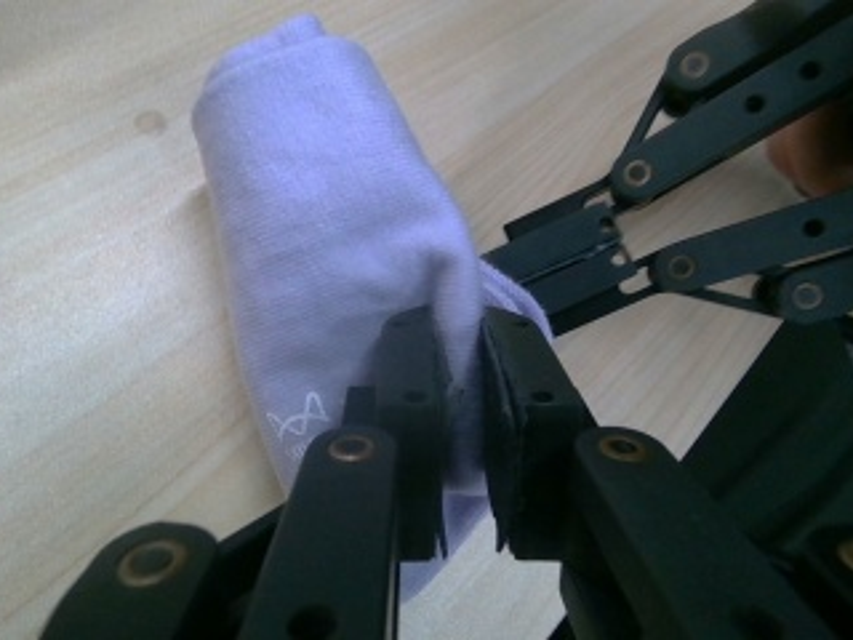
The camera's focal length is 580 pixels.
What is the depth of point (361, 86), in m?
0.09
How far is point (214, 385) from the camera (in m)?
0.12
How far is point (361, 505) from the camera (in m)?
0.06
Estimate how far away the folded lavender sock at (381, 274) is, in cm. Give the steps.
Physical size ≈ 4.2 cm
Opposite edges: (244, 369), (461, 220)
Apparent size = √((461 − 244)² + (369 − 220)²) = 263 px
Distance = focal length × physical size ÷ apparent size = 580 × 4.2 ÷ 263 = 9.3 cm
